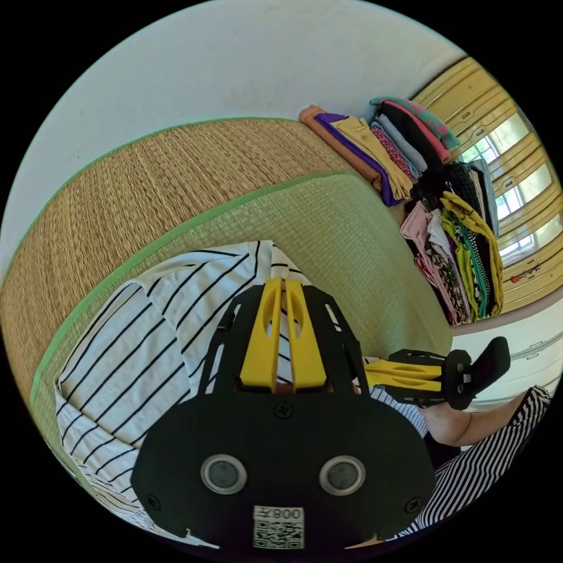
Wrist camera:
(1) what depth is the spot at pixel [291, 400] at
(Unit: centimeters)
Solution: Approximately 5.0 centimeters.
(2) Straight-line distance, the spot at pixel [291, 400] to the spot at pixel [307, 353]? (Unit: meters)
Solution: Around 0.025 meters.
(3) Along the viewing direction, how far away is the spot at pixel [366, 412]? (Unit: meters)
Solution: Roughly 0.045 meters from the viewpoint.
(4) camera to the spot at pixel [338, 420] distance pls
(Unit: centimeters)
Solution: The spot at pixel [338, 420] sits about 4.4 centimeters away.
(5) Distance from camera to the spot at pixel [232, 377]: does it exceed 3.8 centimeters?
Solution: Yep
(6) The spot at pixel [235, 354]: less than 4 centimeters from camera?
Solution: Nope
